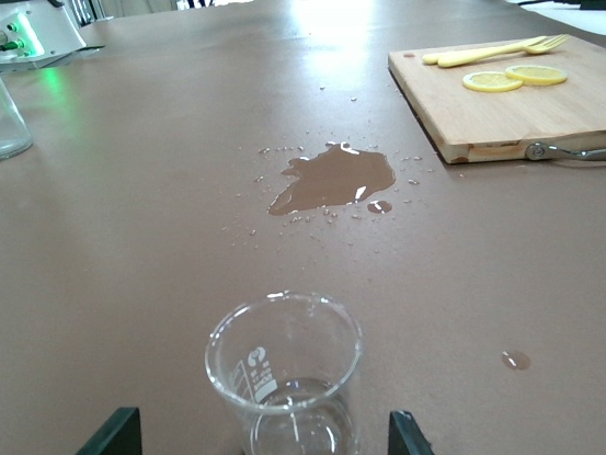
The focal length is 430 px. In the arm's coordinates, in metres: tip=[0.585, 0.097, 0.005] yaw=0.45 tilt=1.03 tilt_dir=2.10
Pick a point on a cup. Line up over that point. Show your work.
Cup: pixel (285, 388)
Going straight down, the gripper lands at: (268, 419)
Error right in the image ≈ 0.006 m
Error up in the image ≈ 0.021 m
Image right, in the arm's axes = (cos(yaw), sin(yaw)) = (cos(0.45), sin(0.45)) = (0.900, 0.435)
Image up, in the arm's axes = (-sin(yaw), cos(yaw)) = (-0.435, 0.900)
Move = error right · image right + error up · image up = 0.006 · (0.900, 0.435) + 0.021 · (-0.435, 0.900) = (-0.004, 0.022) m
Goal = tip + move = (0.585, 0.097) + (-0.004, 0.022) = (0.581, 0.119) m
Distance to move = √((-0.004)² + 0.022²) = 0.022 m
Already lined up (within 0.02 m)? 0.022 ≥ 0.02, so no
